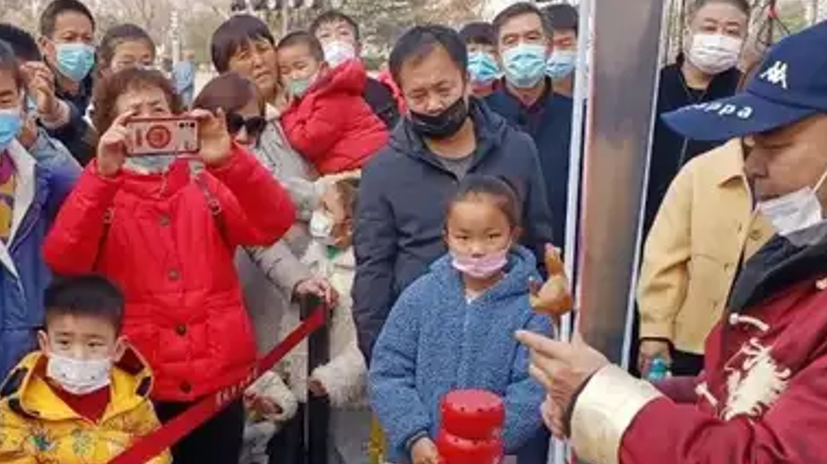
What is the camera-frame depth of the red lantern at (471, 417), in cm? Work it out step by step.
Edges: (440, 414), (504, 414)
Actual size across the line of sight ≈ 13.8 cm
Size in pixels = 504 - 440 = 64 px
Focal length ≈ 1050 px
Distance = focal length * actual size / size in pixels = 1050 * 13.8 / 64 = 226.4 cm
